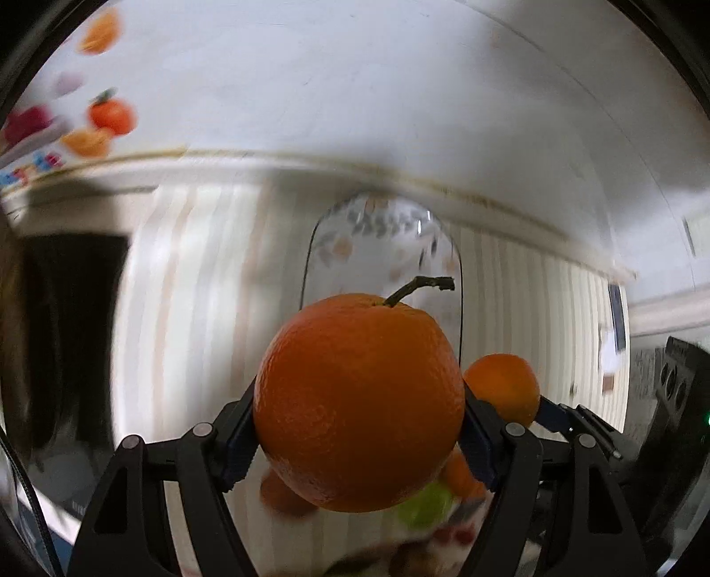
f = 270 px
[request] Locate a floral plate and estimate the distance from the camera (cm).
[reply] (x=382, y=249), 27.3 cm
